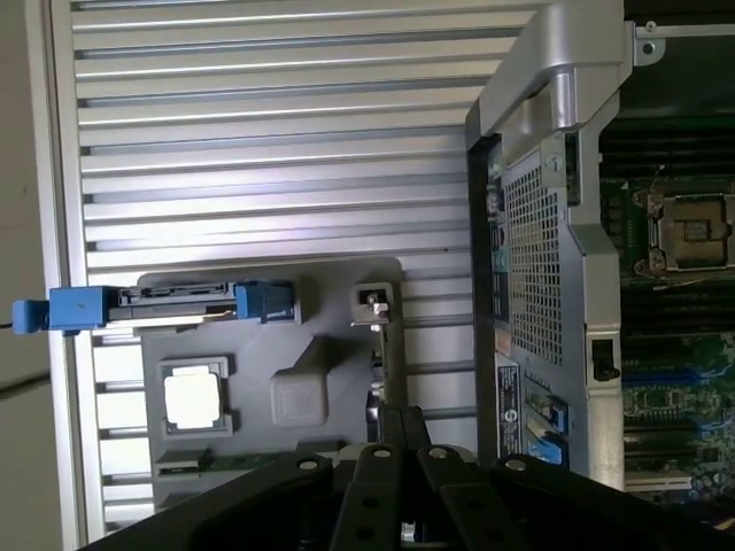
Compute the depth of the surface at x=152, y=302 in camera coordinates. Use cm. 22.5 cm.
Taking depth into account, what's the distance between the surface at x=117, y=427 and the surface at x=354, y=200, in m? 0.277 m.
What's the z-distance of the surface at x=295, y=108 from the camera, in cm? 37.6 cm.
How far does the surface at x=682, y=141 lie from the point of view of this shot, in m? 0.356 m.
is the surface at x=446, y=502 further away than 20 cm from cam Nope.
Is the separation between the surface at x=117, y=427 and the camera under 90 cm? Yep.
